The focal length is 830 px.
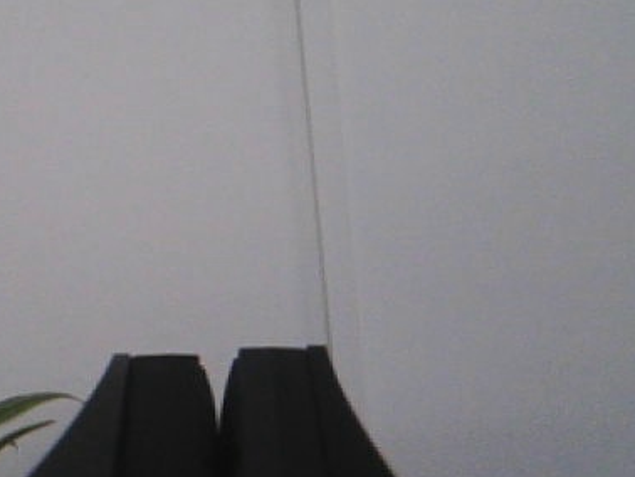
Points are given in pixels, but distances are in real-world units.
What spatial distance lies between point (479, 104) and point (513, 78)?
3.6 centimetres

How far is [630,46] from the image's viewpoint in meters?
0.75

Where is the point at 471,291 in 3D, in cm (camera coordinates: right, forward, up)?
(13.5, 76.0, -4.6)

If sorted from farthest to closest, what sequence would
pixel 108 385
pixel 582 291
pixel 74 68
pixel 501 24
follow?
pixel 582 291, pixel 501 24, pixel 74 68, pixel 108 385

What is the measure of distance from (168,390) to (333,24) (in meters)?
0.63

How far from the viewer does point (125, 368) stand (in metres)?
0.11

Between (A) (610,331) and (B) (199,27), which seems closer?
(B) (199,27)

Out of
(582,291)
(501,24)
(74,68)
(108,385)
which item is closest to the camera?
(108,385)

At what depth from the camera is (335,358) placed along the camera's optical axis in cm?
74.0

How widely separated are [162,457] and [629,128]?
73.5 cm

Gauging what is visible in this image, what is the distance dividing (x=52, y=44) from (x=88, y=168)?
0.11m

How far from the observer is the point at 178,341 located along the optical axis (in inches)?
28.47

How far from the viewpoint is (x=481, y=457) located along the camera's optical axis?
2.590ft

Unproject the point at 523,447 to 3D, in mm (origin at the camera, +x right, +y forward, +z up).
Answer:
(184, 794, -189)

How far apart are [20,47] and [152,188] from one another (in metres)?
0.16

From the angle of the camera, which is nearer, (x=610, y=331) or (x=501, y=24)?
(x=501, y=24)

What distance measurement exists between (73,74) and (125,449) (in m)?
0.63

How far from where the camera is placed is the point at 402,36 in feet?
2.34

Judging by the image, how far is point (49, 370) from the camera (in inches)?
27.98

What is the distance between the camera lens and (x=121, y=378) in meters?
0.10

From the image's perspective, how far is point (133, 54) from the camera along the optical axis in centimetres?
68.1

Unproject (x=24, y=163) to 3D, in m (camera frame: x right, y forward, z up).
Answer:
(-0.248, 0.680, 0.063)

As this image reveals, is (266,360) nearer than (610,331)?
Yes
